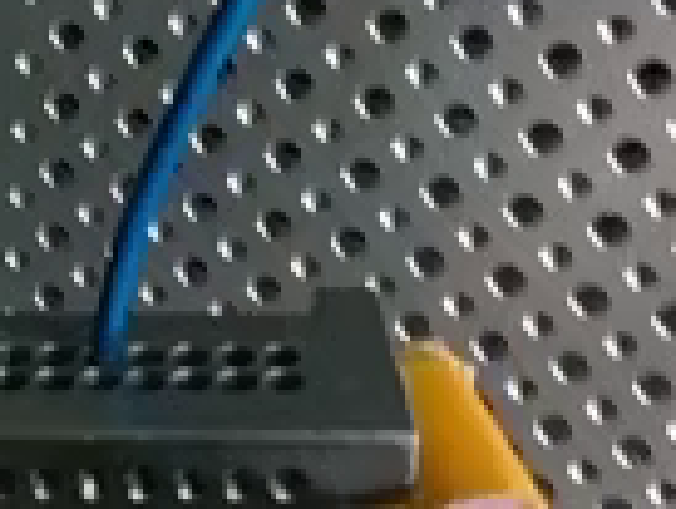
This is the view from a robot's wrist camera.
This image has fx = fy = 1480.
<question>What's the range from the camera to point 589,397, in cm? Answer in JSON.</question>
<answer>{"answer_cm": 39.9}</answer>
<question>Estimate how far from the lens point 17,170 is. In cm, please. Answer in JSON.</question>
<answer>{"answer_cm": 39.7}</answer>
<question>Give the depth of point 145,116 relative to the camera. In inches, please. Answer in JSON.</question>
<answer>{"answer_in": 15.2}</answer>
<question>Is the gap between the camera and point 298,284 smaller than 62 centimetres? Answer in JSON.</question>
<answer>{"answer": true}</answer>
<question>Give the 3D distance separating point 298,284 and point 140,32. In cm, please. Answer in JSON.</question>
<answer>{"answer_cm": 8.0}</answer>
